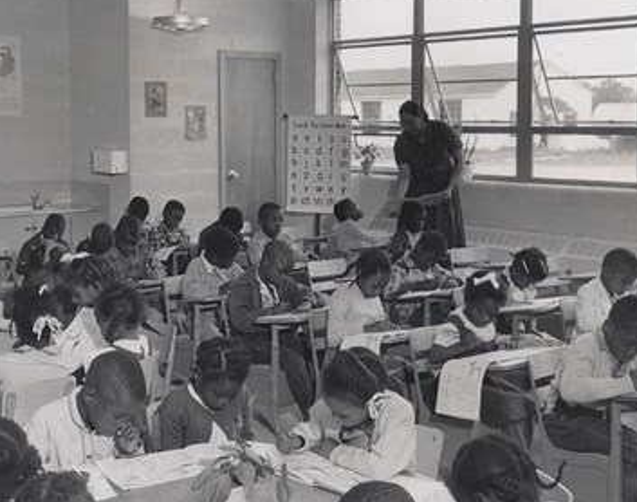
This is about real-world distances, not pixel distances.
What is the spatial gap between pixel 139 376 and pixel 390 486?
1326 mm

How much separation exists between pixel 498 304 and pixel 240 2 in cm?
716

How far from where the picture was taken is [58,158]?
11.1 m

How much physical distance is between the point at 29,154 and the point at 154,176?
1543 millimetres

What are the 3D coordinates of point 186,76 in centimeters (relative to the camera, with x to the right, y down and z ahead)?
(-146, -194, 1079)

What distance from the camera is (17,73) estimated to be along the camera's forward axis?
10.7m

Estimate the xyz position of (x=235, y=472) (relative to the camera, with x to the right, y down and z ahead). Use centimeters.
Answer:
(-23, 62, 275)

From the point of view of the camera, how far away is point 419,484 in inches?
119

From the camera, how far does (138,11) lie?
33.5 feet

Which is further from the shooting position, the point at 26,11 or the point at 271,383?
the point at 26,11

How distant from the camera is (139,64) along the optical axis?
33.8ft

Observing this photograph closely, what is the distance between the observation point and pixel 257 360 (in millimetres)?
5859

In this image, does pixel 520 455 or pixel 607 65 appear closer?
pixel 520 455

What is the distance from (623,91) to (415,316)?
3.62 metres

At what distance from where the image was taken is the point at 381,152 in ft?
36.7

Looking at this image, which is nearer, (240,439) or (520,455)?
(520,455)

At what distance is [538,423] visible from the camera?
14.1ft

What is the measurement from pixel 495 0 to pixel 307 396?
5.46 meters

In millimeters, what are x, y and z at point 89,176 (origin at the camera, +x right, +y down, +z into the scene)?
(-2590, -846, 10923)

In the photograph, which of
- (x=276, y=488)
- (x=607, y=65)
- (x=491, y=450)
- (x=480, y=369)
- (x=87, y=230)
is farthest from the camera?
(x=87, y=230)

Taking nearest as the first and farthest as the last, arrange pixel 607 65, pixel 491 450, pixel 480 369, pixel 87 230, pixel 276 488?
pixel 491 450 → pixel 276 488 → pixel 480 369 → pixel 607 65 → pixel 87 230

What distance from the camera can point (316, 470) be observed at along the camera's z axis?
3048mm

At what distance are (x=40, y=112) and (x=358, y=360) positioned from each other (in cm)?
858
